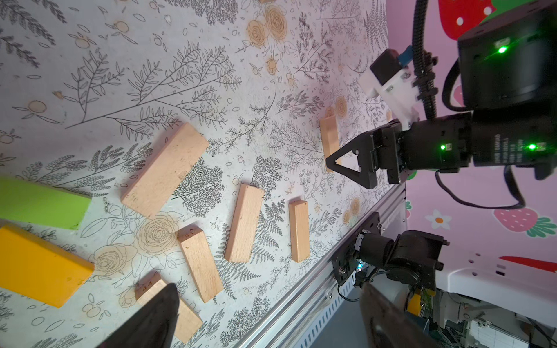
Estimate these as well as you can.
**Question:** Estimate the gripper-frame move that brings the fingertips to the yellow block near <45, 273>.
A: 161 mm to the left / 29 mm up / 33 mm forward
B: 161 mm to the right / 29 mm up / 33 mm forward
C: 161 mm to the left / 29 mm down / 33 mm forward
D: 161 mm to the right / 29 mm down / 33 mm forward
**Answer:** C

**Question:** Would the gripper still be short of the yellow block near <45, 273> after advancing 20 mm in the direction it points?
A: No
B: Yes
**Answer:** B

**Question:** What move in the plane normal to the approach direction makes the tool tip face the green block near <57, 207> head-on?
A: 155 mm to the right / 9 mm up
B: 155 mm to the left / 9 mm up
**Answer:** B

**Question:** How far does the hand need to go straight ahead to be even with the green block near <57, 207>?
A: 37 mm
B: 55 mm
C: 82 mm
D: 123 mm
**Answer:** B

